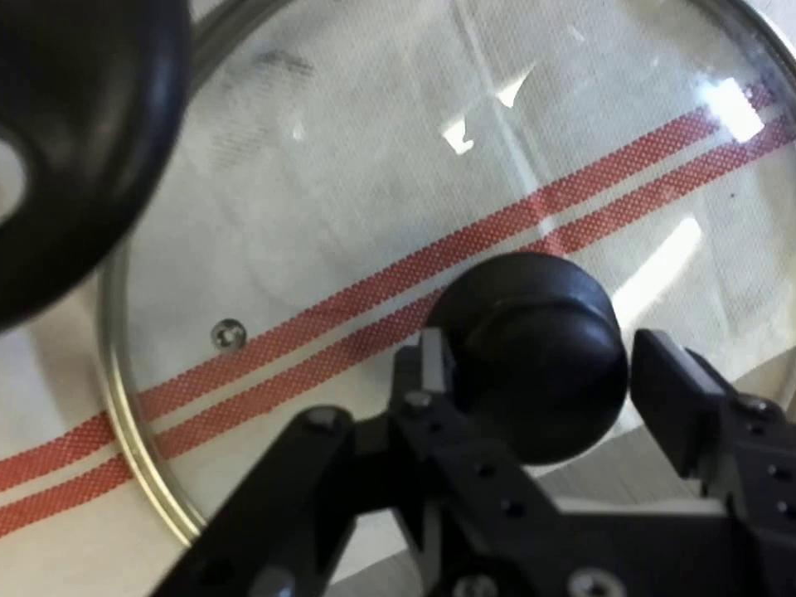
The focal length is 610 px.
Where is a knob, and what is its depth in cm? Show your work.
Pixel: (544, 385)
Opposite edges: (497, 256), (571, 458)
Size in pixels = sqrt((571 - 497)**2 + (458 - 256)**2) = 215 px
Real size ~ 5.8 cm
Distance = focal length * real size / size in pixels = 610 * 5.8 / 215 = 16.5 cm
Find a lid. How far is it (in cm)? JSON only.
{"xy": [469, 219], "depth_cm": 19.6}
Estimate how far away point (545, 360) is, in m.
0.154
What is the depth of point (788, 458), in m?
0.101
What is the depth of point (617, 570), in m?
0.075
